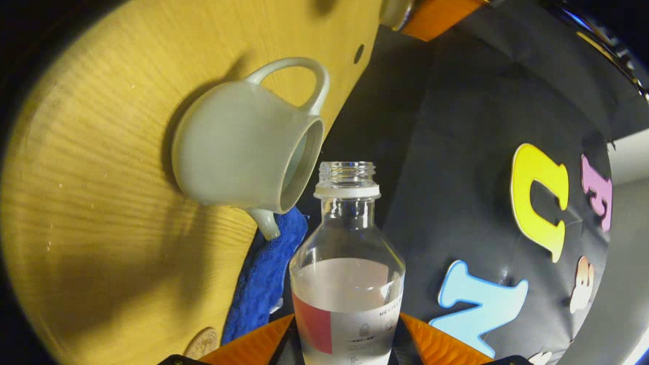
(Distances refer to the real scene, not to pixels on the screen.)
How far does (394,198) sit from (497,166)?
298 millimetres

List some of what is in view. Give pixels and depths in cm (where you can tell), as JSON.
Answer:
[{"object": "bottle", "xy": [347, 293], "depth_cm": 8.2}, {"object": "teapot", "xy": [237, 150], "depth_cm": 6.7}, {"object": "cloth", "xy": [267, 277]}, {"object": "lid", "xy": [394, 8]}]

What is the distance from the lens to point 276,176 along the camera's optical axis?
0.225ft

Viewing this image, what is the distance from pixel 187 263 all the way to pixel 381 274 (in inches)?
4.04

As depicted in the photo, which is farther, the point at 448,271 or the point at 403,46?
the point at 403,46

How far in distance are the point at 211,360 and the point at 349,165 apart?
0.390 feet

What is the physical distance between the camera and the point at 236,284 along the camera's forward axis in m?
0.185

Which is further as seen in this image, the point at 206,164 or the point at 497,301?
the point at 497,301

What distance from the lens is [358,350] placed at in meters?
0.080

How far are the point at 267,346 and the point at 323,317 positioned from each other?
1.45 inches

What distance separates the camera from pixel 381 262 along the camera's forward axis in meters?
0.092

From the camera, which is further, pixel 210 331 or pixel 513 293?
pixel 513 293

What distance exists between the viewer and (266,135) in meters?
0.069

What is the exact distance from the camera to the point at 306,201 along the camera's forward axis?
46.4cm

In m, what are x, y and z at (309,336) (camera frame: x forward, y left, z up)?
(0.089, 0.009, -0.084)

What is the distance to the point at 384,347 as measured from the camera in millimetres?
86

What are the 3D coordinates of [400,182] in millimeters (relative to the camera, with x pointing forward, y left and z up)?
(452, -153, 4)

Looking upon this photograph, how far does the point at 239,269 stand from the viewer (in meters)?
0.184
